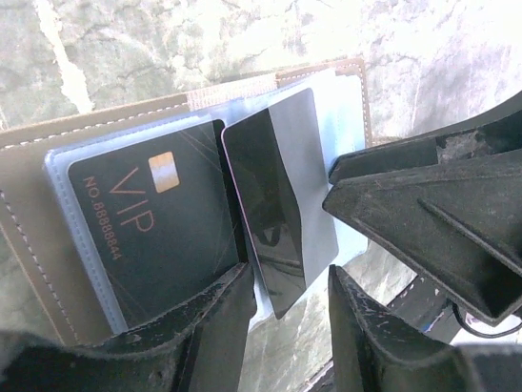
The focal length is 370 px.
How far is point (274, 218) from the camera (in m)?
0.15
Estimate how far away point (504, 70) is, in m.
0.35
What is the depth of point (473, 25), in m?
0.28
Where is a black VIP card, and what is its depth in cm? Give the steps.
Location: (157, 202)
Edges: (95, 246), (236, 204)
Span in the image = sqrt((236 - 95)^2 + (246 - 204)^2) = 147 px
Real span ≈ 5.0 cm
Depth = focal length * real span / span in the image = 370 * 5.0 / 147 = 12.6 cm
